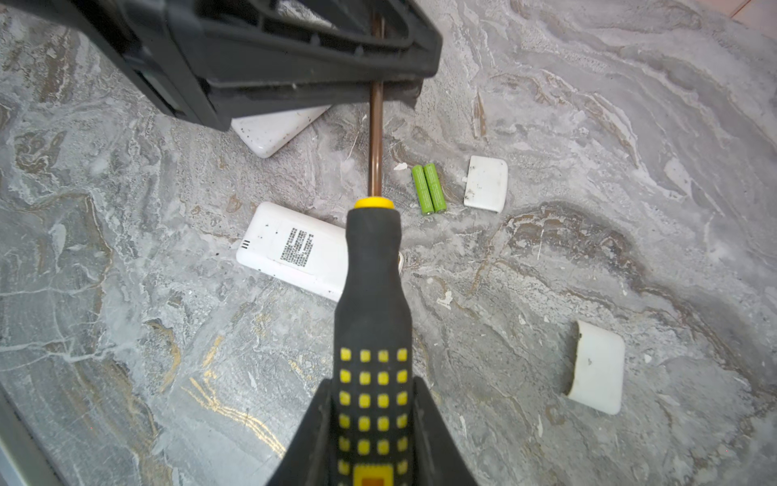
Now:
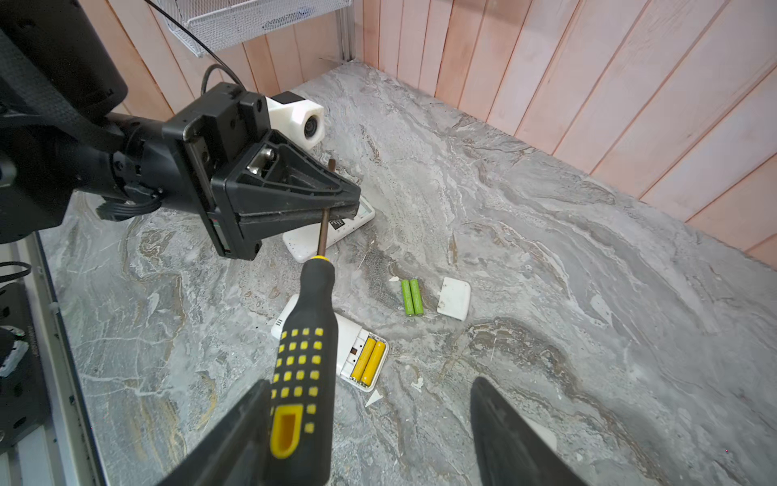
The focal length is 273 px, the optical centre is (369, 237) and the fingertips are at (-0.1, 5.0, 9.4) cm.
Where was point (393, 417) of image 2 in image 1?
[417, 343]
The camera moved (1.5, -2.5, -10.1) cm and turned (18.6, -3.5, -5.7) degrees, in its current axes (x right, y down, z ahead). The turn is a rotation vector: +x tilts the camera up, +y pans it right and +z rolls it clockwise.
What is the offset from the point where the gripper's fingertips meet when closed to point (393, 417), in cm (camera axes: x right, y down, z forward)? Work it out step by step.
Same point in image 1: (417, 343)
Lens distortion: small, but non-square pixels can throw off triangulation
Depth ≈ 27.4 cm
Right of the camera ≈ 2.4 cm
Down from the camera ≈ 16.9 cm
From the fingertips = (right, down, depth) - fingertips = (2.4, 16.9, 27.4) - (-0.1, 5.0, 9.4) = (2.5, 11.9, 18.0) cm
Between the fingers? no
